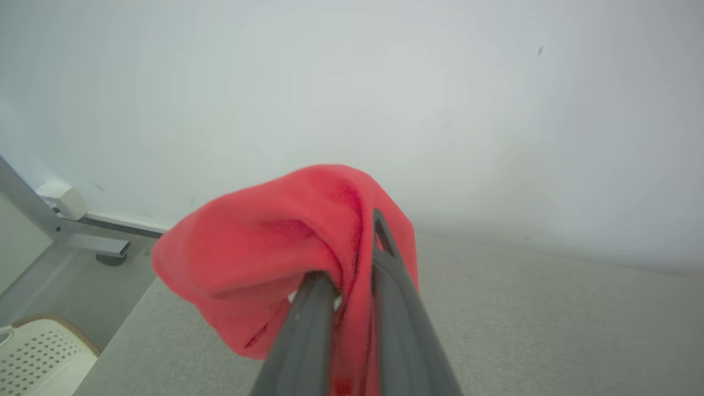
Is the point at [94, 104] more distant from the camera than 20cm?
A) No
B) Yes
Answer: B
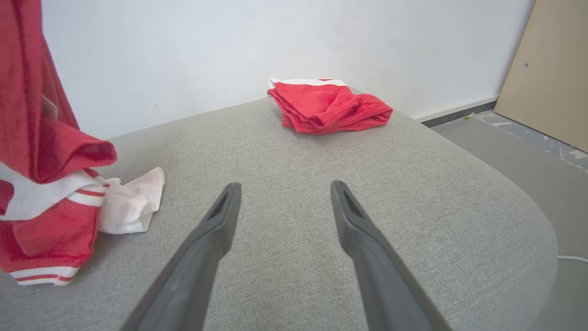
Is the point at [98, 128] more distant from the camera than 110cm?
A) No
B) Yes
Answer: A
